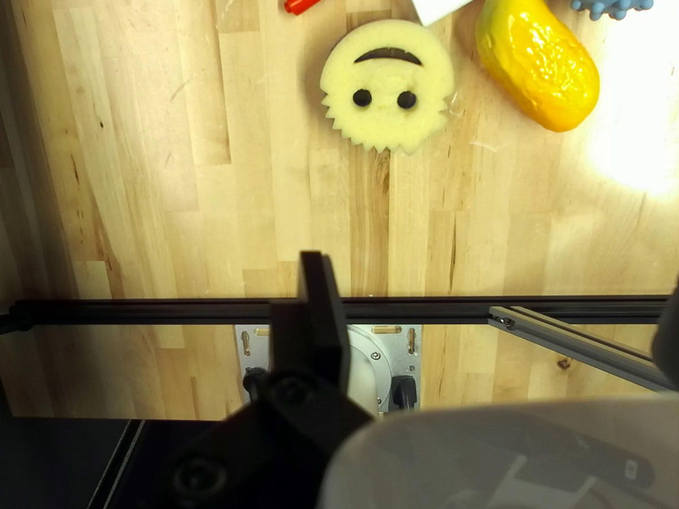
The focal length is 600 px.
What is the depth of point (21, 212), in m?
0.60
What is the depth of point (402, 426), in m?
0.08
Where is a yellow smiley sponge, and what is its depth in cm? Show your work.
Pixel: (387, 73)
Edge pixels: (376, 149), (397, 20)
Size in the image = √((397 - 376)² + (149 - 20)²) = 131 px
Physical size ≈ 9.6 cm
Depth = focal length · physical size / size in the image = 600 · 9.6 / 131 = 44.0 cm
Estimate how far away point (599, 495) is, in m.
0.07
